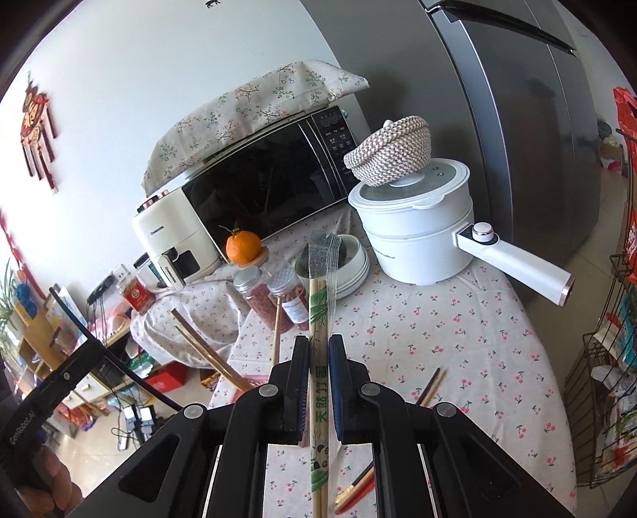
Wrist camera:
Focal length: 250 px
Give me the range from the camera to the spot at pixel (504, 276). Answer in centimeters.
About 35.6 cm

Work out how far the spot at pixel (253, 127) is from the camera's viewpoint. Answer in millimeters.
About 475 mm

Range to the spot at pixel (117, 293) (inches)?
About 34.1 in

